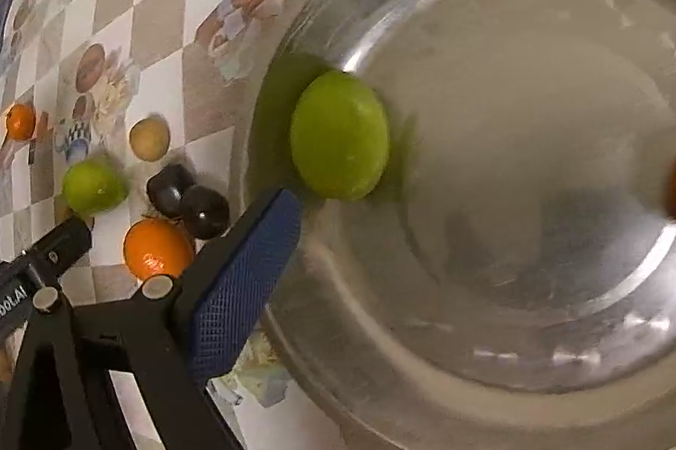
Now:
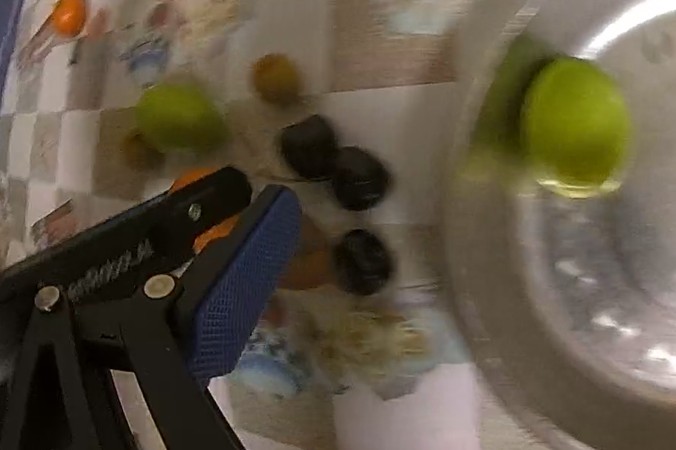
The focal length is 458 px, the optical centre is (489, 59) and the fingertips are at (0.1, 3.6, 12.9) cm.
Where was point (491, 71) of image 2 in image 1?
[255, 101]
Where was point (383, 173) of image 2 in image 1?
[225, 204]
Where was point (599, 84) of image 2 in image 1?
[341, 92]
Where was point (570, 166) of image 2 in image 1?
[324, 174]
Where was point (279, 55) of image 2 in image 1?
[149, 119]
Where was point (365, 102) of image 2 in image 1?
[211, 145]
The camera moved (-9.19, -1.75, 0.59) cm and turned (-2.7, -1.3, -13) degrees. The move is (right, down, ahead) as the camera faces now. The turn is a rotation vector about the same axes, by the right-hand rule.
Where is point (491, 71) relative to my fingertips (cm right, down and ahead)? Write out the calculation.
In image 1: (255, 101)
Lens distortion: too large to triangulate
Estimated depth ≈ 16.8 cm
Right of the camera = (x - centre x) * depth / focal length = (491 - 489) * 16.8 / 458 = 0.1 cm
Down from the camera = (y - centre y) * depth / focal length = (71 - 59) * 16.8 / 458 = 0.4 cm
From the fingertips = (right, down, depth) - fingertips = (0.1, 0.4, 16.8) - (0.1, 3.6, 12.9) = (0.0, -3.2, 3.9) cm
Would the fingertips close on that exact spot? no
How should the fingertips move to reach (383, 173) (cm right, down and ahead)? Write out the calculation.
In image 1: (225, 204)
Lens distortion: too large to triangulate
Estimated depth ≈ 18.1 cm
Right of the camera ≈ -4.4 cm
Down from the camera ≈ 4.7 cm
From the fingertips = (right, down, depth) - fingertips = (-4.4, 4.7, 18.1) - (0.1, 3.6, 12.9) = (-4.5, 1.1, 5.2) cm
Would the fingertips close on that exact spot? no
